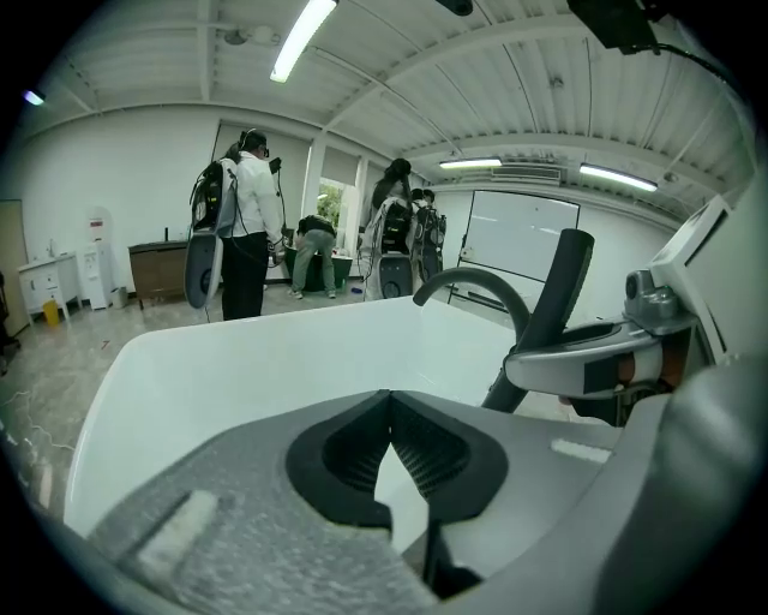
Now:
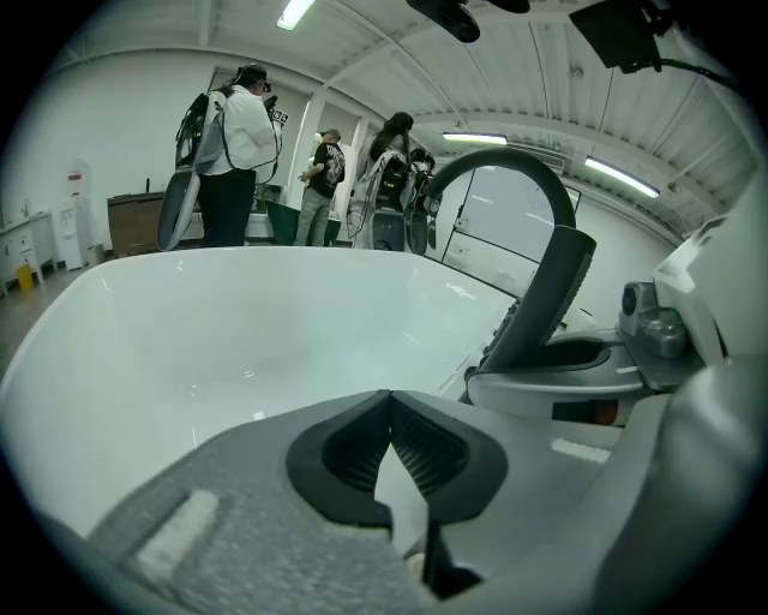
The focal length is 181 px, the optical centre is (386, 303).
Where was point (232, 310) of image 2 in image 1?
[262, 370]
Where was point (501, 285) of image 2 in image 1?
hidden
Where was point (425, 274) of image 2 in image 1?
[434, 315]
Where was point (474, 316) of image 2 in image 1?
[483, 353]
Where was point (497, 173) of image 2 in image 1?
[496, 196]
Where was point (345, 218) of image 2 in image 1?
[355, 253]
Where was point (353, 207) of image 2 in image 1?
[362, 252]
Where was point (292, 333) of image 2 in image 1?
[315, 384]
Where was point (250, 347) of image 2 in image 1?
[279, 399]
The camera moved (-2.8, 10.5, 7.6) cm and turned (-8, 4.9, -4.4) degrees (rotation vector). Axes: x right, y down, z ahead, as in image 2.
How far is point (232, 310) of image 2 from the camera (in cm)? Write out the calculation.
Match in image 1: (262, 370)
Lens distortion: too large to triangulate
Depth by eye ≈ 47.2 cm
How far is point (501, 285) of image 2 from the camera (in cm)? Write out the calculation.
Match in image 1: hidden, so can't triangulate
Depth by eye ≈ 281.7 cm
